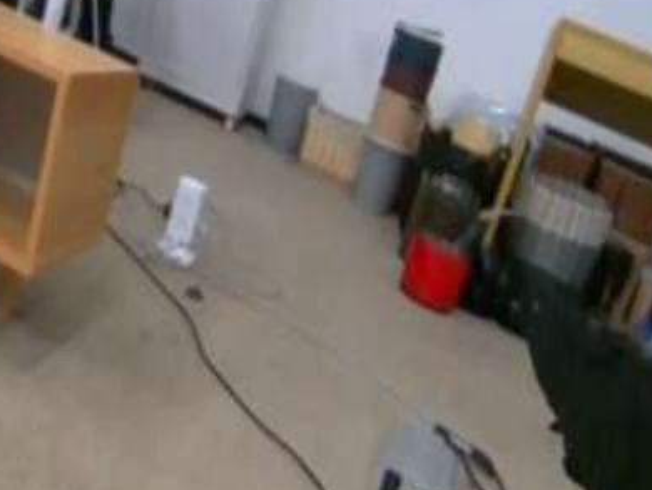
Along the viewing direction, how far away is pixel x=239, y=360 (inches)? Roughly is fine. 69 inches
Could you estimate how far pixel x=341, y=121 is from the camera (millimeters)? 4173 millimeters
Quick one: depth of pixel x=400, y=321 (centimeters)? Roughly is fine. 250 centimeters
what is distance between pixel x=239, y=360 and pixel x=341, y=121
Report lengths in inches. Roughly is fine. 99 inches
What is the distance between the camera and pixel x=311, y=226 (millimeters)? 3061 millimeters
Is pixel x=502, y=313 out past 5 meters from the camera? No
